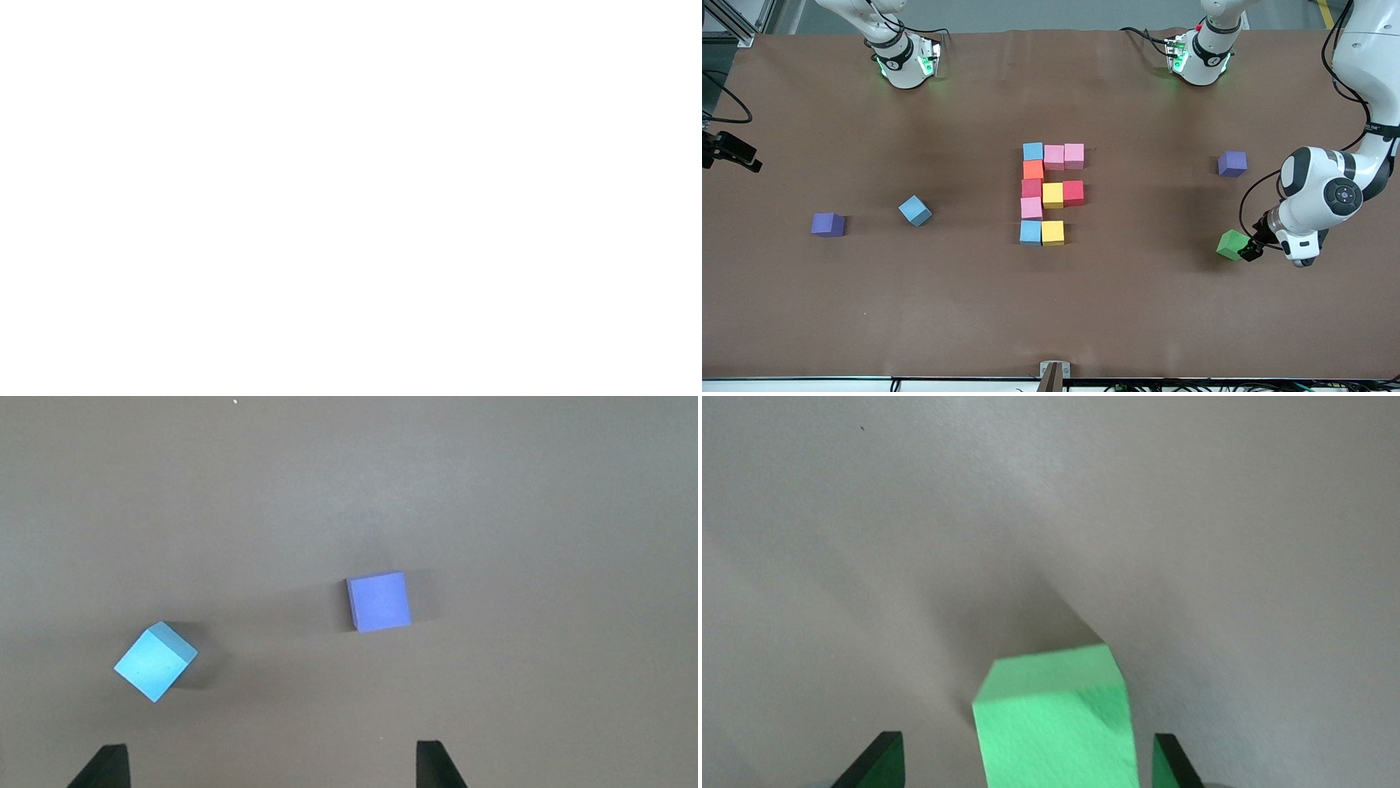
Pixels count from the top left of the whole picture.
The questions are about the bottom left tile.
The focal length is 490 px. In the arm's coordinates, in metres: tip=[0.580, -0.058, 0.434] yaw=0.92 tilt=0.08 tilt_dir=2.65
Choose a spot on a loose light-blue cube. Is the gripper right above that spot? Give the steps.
Loose light-blue cube: pixel (154, 661)
Where the gripper would land: (298, 608)
Error right in the image ≈ -0.160 m
Error up in the image ≈ -0.052 m
Image right, in the arm's axes = (cos(yaw), sin(yaw)) = (cos(0.92), sin(0.92)) = (0.606, 0.796)
Image up, in the arm's axes = (-sin(yaw), cos(yaw)) = (-0.796, 0.606)
Move = error right · image right + error up · image up = -0.160 · (0.606, 0.796) + (-0.052) · (-0.796, 0.606) = (-0.056, -0.159) m
New position = tip + move = (0.580, -0.058) + (-0.056, -0.159) = (0.524, -0.217) m
Distance to move = √((-0.056)² + (-0.159)²) = 0.169 m
Lined up (within 0.02 m)? 0.169 ≥ 0.02, so no
